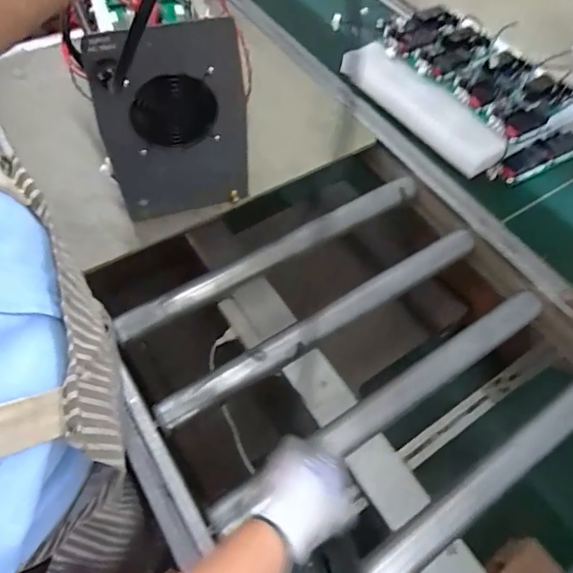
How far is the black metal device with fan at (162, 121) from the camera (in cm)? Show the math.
Endpoints: (158, 25), (188, 211)
Actual size: about 26.0 cm
Size in the image = sqrt((188 - 158)^2 + (211 - 25)^2) = 188 px
Focal length: about 450 px
Distance from the camera = focal length * actual size / size in the image = 450 * 26.0 / 188 = 62.2 cm
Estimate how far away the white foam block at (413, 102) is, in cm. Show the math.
Endpoints: (352, 50), (492, 166)
Actual size: about 34.6 cm
Size in the image = sqrt((492 - 352)^2 + (166 - 50)^2) = 182 px
Distance from the camera = focal length * actual size / size in the image = 450 * 34.6 / 182 = 85.5 cm
